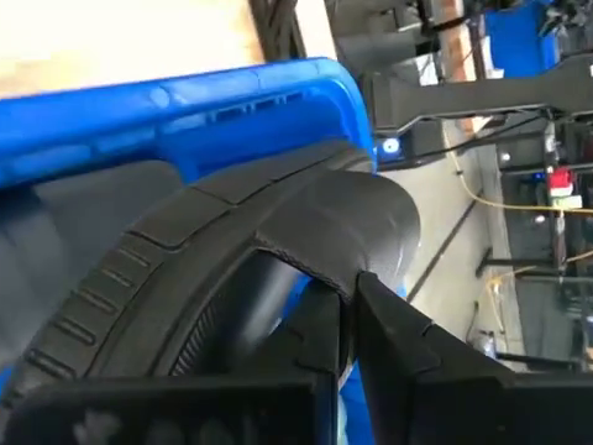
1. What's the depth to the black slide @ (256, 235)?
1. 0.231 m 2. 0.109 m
2
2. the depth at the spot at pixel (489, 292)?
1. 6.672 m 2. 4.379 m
2
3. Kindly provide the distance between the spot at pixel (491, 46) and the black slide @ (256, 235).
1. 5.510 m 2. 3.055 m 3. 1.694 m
3
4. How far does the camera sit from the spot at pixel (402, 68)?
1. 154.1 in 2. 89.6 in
2
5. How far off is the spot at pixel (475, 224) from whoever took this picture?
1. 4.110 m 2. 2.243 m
1
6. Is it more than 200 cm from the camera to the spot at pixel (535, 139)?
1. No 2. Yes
2
